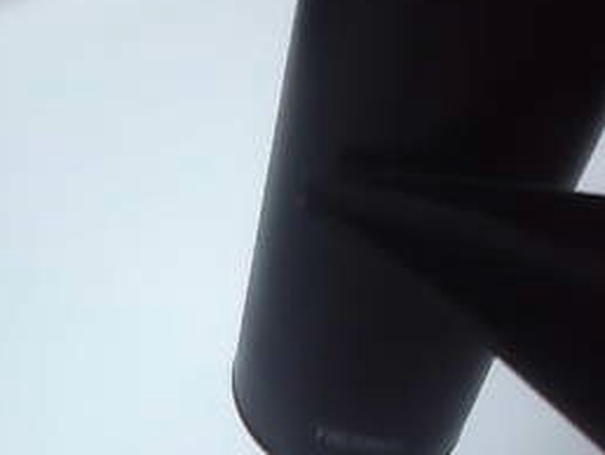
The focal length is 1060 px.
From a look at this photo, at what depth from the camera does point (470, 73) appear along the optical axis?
0.188 metres

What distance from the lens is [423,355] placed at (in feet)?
0.776

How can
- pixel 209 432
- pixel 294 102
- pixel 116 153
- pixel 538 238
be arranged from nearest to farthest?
pixel 538 238 → pixel 294 102 → pixel 209 432 → pixel 116 153

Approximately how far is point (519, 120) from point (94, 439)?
257mm

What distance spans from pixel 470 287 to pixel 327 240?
4.2cm

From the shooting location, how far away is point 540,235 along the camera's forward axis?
0.183 m

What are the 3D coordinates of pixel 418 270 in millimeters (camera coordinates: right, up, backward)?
(21, -8, -196)

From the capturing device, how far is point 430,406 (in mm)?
248

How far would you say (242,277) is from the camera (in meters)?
0.477

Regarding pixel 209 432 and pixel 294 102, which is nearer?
pixel 294 102

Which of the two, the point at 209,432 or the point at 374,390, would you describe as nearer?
the point at 374,390

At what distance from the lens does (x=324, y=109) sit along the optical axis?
0.207 meters

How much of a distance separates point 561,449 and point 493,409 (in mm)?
29

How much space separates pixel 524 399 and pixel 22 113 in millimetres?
300

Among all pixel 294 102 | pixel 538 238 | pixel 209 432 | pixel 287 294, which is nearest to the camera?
pixel 538 238

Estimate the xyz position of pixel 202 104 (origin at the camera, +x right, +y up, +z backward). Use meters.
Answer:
(-0.054, 0.067, -0.580)

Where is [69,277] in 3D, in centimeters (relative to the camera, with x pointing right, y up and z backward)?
(-10.4, -2.2, -46.8)

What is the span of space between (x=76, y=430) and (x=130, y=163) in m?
0.174

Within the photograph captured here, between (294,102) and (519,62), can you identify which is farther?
(294,102)

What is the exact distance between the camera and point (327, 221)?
216 mm

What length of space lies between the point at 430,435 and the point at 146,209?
11.02 inches

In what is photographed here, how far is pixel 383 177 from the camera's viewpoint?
20.2 cm

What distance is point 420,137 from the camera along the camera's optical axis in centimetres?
19.8
